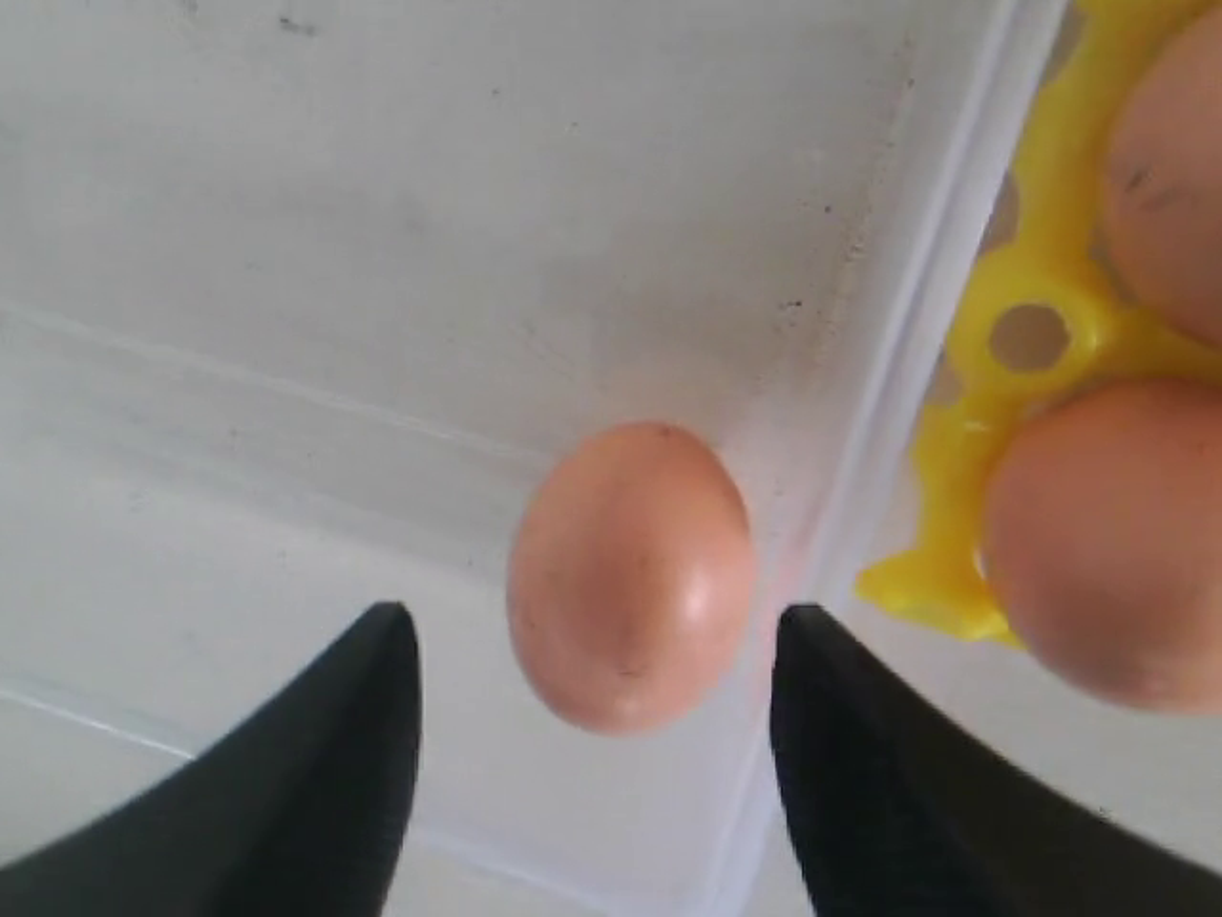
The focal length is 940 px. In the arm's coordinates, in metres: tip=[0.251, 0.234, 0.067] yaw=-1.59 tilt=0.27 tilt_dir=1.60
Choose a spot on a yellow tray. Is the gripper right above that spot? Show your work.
Yellow tray: at (953, 478)
Spot straight below the gripper: (647, 574)
Offset right in the picture ≈ 0.043 m
Offset up in the picture ≈ 0.018 m
Picture right, in the arm's axes = (cos(yaw), sin(yaw)) = (cos(-1.59), sin(-1.59)) = (-0.019, -1.000)
Picture up, in the arm's axes = (-sin(yaw), cos(yaw)) = (1.000, -0.019)
Move = offset right × picture right + offset up × picture up = 0.043 × (-0.019, -1.000) + 0.018 × (1.000, -0.019) = (0.017, -0.043) m
New position = tip + move = (0.251, 0.234) + (0.017, -0.043) = (0.268, 0.191) m
Length of the move = √(0.017² + (-0.043)²) = 0.046 m
Lined up (within 0.02 m)? 0.046 ≥ 0.02, so no
